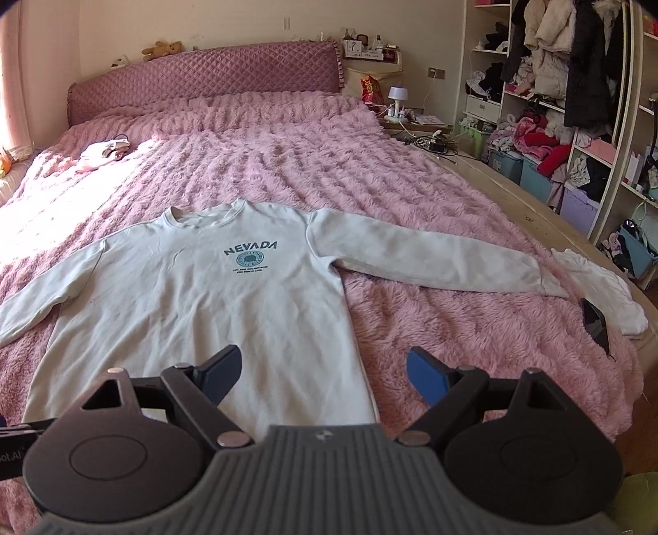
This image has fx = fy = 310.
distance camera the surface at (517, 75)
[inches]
62.9 in
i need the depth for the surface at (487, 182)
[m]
1.026 m
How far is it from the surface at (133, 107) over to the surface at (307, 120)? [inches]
47.3 in
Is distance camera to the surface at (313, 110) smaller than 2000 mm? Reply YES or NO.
YES
